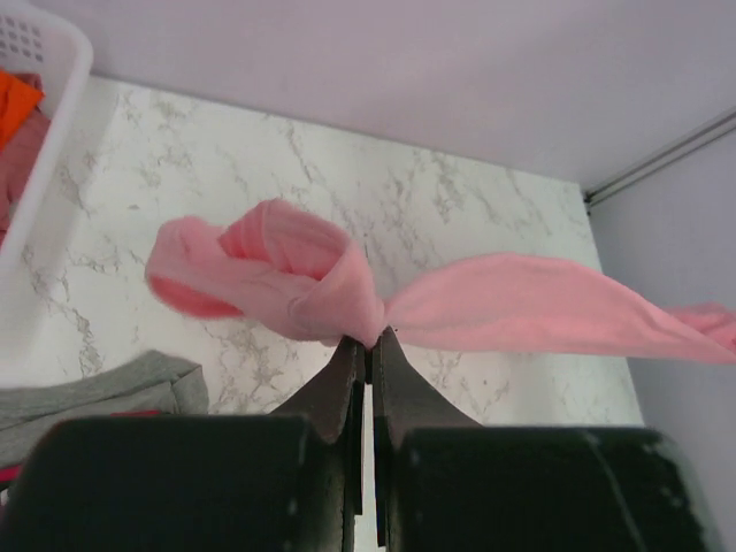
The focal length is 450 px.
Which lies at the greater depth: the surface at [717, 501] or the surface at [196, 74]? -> the surface at [717, 501]
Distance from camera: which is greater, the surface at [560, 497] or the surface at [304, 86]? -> the surface at [304, 86]
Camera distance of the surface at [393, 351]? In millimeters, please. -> 114 millimeters
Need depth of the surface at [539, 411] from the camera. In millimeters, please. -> 687 millimeters
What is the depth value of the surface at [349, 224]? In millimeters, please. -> 640 millimeters
